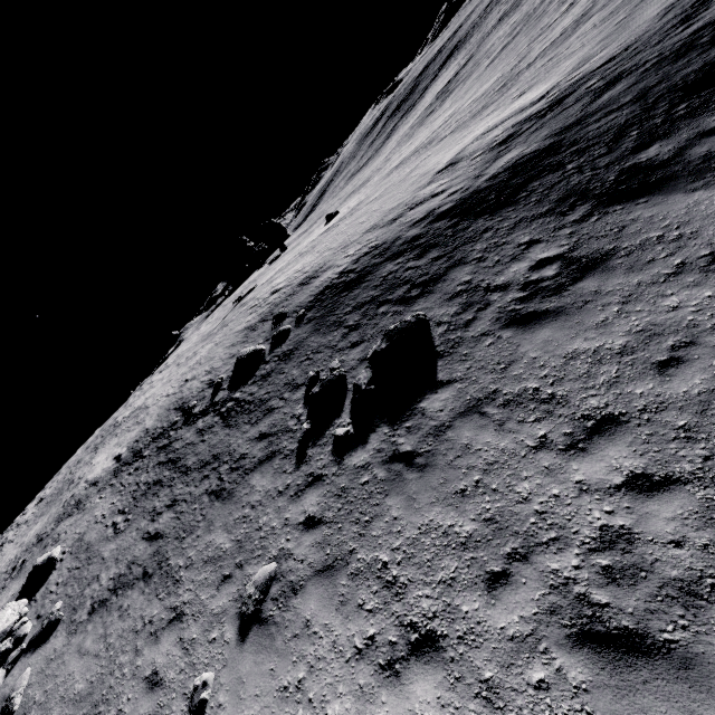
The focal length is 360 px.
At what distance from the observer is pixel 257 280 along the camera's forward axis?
44156 mm

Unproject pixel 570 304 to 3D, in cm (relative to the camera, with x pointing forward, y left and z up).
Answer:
(750, -446, 111)

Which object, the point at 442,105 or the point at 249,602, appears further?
the point at 442,105

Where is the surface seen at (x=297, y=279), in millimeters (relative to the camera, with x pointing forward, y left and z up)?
(20734, 3467, 4503)

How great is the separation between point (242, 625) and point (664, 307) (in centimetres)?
961

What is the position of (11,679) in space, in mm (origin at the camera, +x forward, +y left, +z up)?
(9430, 9120, -8501)

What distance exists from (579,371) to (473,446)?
7.57 ft

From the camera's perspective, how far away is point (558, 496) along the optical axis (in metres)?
5.25

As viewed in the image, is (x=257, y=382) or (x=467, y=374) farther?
(x=257, y=382)

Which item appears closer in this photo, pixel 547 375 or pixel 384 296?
pixel 547 375

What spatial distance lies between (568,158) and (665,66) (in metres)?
3.66

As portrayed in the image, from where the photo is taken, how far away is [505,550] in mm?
5180

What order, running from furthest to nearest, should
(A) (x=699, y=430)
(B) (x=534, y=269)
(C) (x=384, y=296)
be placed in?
(C) (x=384, y=296) > (B) (x=534, y=269) > (A) (x=699, y=430)

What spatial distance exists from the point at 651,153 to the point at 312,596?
12683 mm

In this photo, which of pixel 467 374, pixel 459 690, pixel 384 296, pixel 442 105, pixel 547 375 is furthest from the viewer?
pixel 442 105

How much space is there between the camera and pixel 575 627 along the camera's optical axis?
165 inches

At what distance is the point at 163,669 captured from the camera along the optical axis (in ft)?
23.4

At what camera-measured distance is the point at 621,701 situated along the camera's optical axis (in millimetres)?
3607

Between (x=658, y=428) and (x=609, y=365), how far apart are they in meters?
1.36

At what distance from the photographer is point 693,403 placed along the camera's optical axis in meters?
4.98

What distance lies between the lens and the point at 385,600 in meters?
5.71

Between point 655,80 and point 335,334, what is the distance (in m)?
12.5

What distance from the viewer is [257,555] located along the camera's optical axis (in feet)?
25.9
